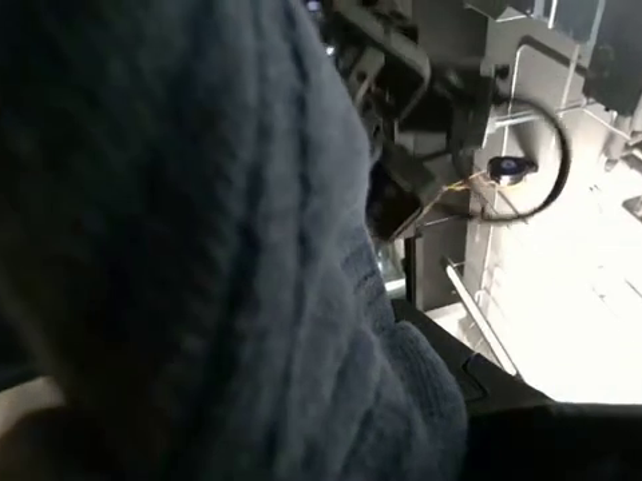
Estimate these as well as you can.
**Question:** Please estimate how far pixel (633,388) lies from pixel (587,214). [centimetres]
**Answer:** 113.2 centimetres.

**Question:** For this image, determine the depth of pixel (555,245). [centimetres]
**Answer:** 306.8 centimetres.

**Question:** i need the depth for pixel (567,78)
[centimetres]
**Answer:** 268.3 centimetres.

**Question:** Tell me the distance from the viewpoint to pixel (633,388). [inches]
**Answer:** 101.4 inches.

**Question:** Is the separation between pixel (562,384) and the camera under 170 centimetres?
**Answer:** No.

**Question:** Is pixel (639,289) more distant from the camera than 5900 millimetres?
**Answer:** No.

